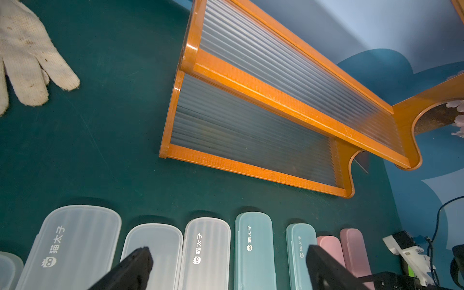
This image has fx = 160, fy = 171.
side shift to align with the labelled blue case at (255, 269)	0.044 m to the right
remaining fingertip advance to the labelled blue case at (255, 269)	0.099 m
